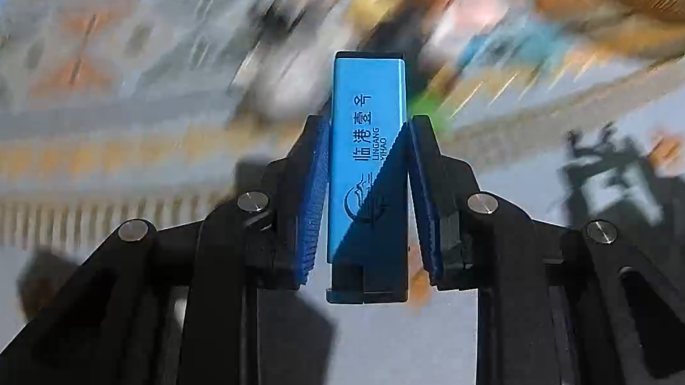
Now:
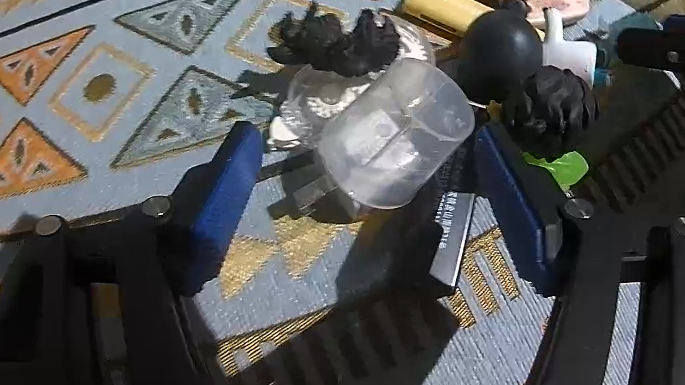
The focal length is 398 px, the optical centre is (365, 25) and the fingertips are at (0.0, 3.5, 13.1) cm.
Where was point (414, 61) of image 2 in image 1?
[341, 40]
